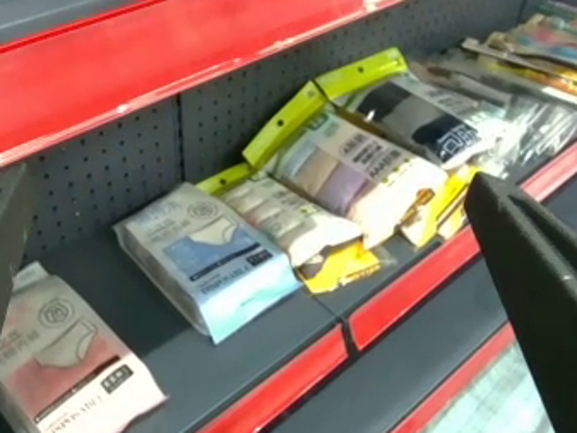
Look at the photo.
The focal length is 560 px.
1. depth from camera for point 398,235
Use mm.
Somewhere near 716 mm.
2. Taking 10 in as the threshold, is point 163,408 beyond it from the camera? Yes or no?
Yes
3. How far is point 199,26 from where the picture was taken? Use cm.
Depth: 24.3 cm.
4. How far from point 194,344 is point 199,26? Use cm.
Close to 40.6 cm.
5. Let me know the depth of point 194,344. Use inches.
Estimated at 22.8 in.
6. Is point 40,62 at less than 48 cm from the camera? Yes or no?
Yes
